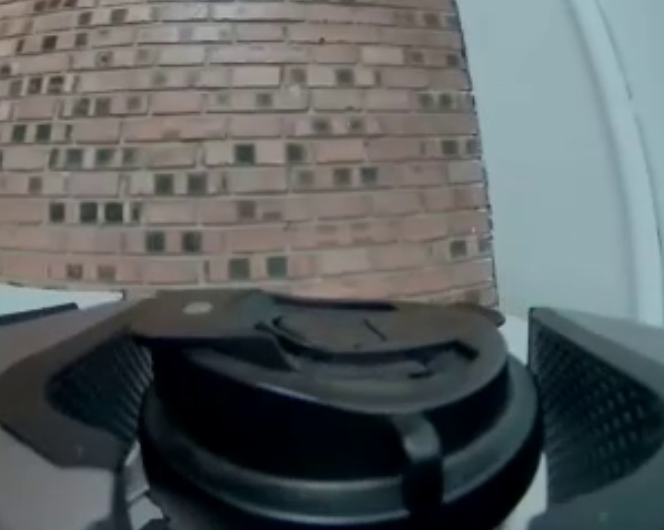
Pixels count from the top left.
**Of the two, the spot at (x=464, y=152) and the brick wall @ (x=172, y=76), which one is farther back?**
spot at (x=464, y=152)

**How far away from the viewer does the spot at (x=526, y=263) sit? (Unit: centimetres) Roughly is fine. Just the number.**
67

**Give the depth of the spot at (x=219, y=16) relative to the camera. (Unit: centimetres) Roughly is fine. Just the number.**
61

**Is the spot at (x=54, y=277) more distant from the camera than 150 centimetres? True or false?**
false

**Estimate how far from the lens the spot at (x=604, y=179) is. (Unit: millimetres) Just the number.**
441

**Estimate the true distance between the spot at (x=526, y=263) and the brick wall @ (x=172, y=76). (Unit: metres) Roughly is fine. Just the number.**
0.87

